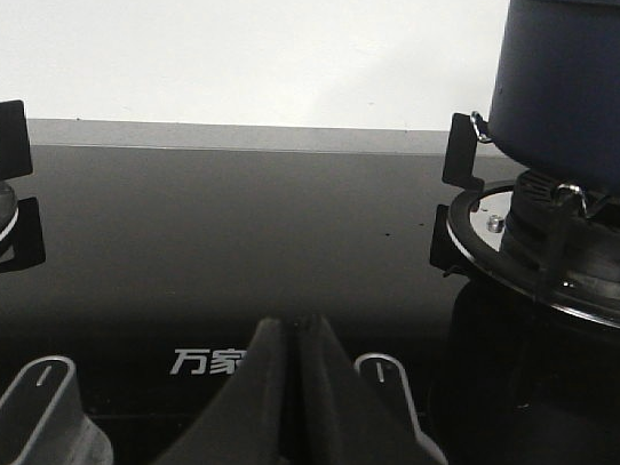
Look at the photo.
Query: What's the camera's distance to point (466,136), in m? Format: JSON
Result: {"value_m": 0.370}
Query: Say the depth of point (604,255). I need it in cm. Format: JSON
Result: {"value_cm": 28.7}
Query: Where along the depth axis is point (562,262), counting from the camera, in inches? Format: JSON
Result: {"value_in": 11.5}
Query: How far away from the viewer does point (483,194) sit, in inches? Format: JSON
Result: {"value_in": 15.6}
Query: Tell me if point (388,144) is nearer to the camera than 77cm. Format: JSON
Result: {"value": true}
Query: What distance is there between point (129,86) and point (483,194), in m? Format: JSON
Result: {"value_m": 0.344}
